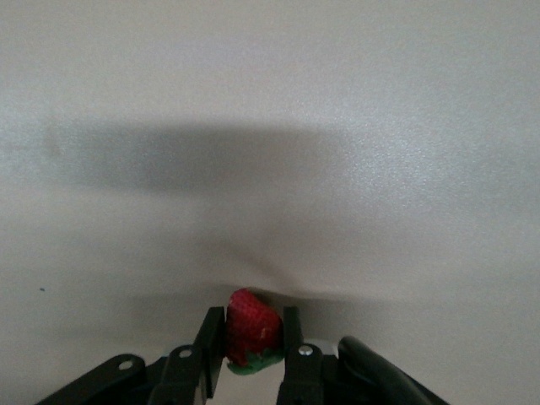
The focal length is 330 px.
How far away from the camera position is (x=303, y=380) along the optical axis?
0.096 metres

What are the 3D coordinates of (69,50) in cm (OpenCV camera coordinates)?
(-9.7, -7.3, 15.4)

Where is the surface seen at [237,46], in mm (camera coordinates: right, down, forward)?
(-16, -72, 149)

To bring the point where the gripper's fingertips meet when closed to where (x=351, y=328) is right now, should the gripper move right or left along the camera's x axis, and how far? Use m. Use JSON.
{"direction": "right", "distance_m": 0.051}

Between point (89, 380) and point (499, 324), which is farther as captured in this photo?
point (499, 324)

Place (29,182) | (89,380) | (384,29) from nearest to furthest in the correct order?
(89,380), (384,29), (29,182)

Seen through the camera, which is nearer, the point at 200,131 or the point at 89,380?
the point at 89,380

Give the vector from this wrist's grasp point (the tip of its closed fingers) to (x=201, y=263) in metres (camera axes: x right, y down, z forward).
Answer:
(-0.025, -0.030, 0.001)

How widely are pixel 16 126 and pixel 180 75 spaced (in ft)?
0.287

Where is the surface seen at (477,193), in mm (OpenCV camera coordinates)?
(96, -5, 151)

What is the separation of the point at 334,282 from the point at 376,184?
2.04 inches

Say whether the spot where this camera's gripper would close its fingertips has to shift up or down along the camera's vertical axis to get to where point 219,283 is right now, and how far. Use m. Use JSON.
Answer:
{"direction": "up", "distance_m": 0.020}

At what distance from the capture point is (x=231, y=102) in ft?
0.501

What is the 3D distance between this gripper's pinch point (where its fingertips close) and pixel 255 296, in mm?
13

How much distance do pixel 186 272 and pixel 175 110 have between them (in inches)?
3.15

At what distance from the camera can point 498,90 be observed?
145 millimetres

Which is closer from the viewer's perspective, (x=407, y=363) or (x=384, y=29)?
(x=384, y=29)

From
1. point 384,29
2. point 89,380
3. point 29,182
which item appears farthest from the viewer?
point 29,182

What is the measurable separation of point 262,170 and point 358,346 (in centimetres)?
8.6

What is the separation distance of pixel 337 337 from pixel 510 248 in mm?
94

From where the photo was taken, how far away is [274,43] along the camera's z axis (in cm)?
14.8

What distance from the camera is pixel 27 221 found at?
16.7cm

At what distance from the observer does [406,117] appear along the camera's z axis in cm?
14.9

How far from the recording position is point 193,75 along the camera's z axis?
152mm

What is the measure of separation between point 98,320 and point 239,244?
8.7cm

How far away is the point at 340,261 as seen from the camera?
160 millimetres

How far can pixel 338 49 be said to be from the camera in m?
0.146
